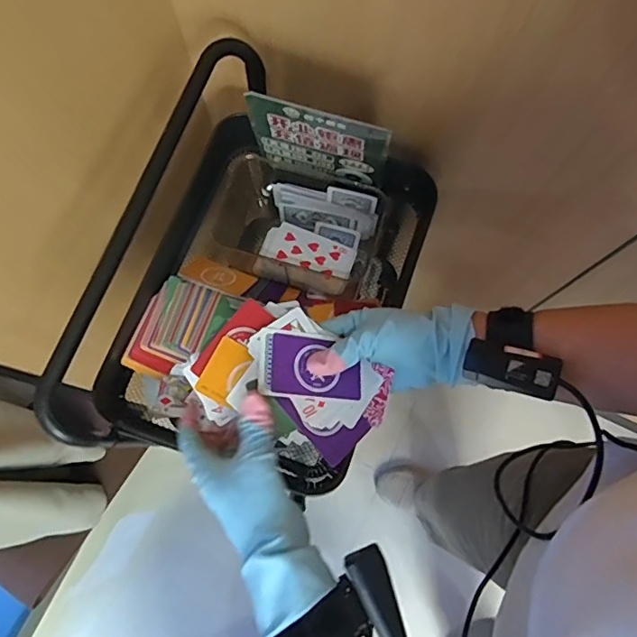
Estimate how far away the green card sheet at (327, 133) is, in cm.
56.0
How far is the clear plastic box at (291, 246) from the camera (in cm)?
63.7
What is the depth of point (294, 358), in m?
0.465
